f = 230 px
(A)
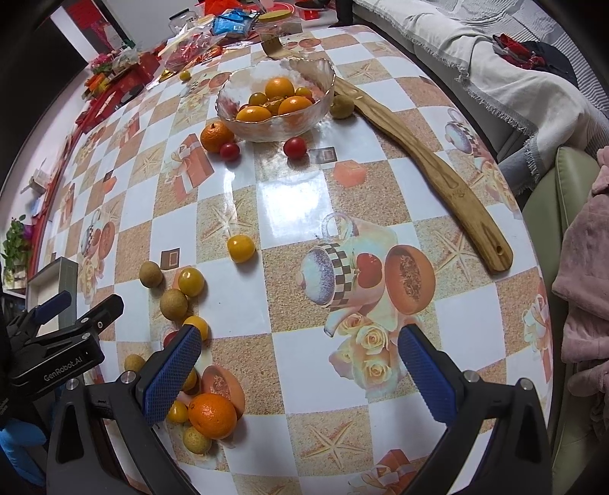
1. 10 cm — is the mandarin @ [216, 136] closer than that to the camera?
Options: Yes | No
No
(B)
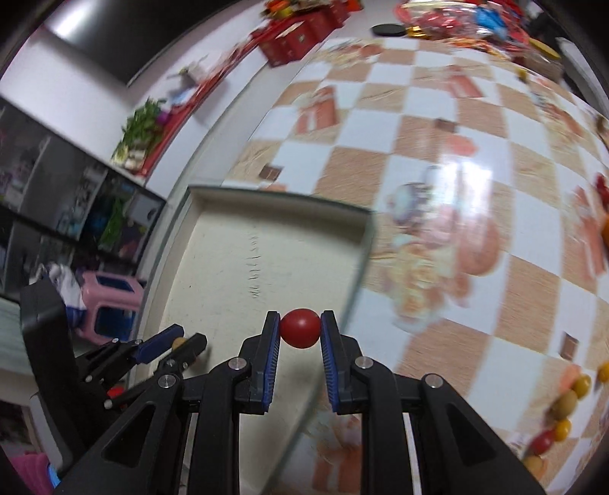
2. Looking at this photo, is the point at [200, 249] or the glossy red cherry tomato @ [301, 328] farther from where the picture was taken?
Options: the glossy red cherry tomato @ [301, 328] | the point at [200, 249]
the point at [200, 249]
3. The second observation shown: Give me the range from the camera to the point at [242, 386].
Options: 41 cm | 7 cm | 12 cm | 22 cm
7 cm
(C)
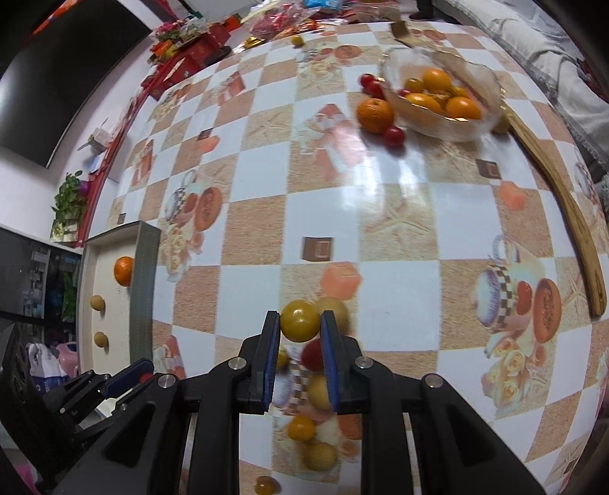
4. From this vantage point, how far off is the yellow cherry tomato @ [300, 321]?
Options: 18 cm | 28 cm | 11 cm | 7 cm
11 cm
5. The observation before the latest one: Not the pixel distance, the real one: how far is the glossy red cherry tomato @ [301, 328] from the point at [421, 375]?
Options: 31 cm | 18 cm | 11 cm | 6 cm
11 cm
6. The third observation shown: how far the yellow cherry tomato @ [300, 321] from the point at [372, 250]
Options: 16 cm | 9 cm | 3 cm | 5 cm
9 cm
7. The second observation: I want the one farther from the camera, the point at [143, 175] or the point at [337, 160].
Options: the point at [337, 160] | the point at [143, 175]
the point at [143, 175]
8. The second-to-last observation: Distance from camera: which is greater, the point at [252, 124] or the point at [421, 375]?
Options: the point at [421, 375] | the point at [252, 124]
the point at [252, 124]
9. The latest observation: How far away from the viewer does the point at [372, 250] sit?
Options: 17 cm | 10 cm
17 cm
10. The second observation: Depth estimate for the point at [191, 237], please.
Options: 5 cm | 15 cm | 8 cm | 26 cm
26 cm
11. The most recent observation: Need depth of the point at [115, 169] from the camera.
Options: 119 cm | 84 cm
119 cm
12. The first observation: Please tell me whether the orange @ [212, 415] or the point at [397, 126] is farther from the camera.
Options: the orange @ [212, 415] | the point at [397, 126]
the point at [397, 126]
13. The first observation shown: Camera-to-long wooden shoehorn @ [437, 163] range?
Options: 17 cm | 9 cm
17 cm
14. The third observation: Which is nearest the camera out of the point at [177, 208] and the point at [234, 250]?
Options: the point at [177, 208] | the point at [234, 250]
the point at [234, 250]
